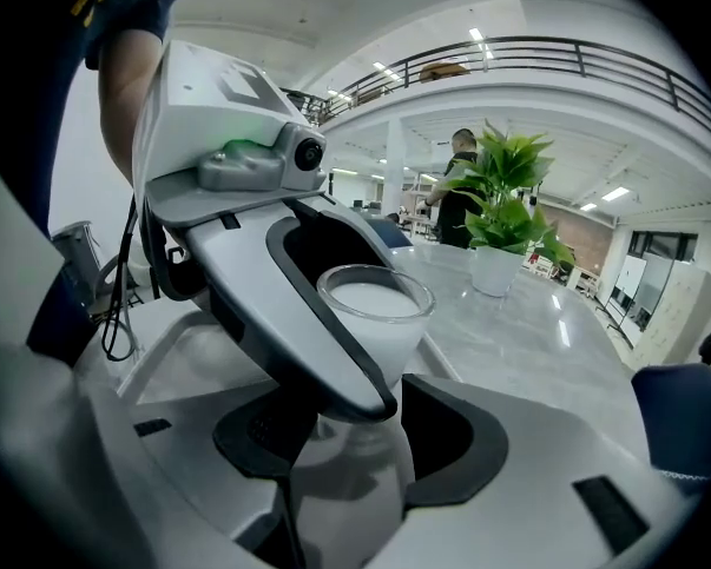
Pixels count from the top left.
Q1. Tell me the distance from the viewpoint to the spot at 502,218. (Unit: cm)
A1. Roughly 26.3 cm from the viewpoint.

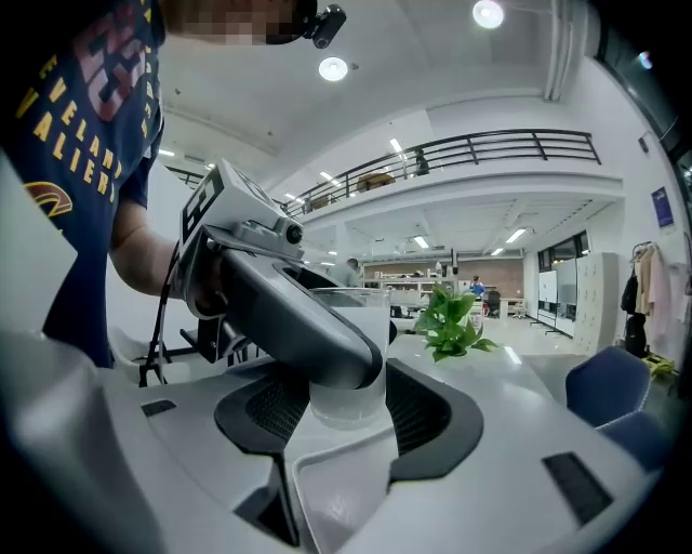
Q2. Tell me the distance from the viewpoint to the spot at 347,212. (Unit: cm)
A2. Roughly 322.0 cm from the viewpoint.

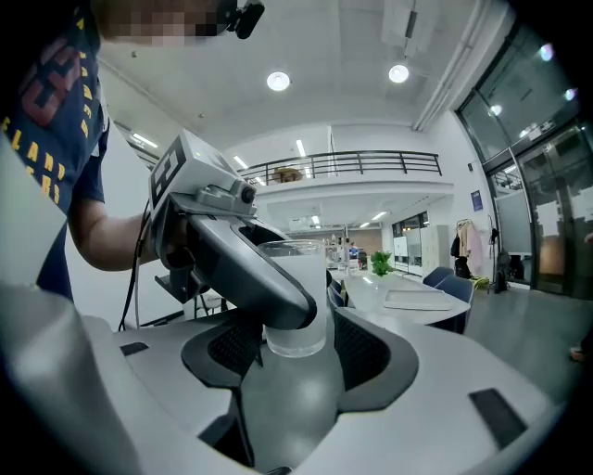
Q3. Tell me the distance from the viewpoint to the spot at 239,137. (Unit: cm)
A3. Roughly 404.0 cm from the viewpoint.

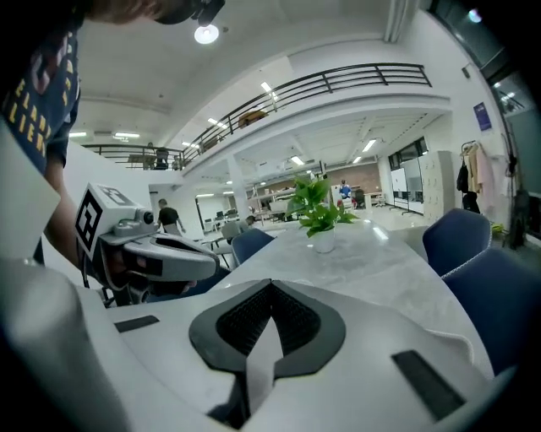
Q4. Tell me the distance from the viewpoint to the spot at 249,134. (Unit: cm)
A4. Roughly 262.4 cm from the viewpoint.

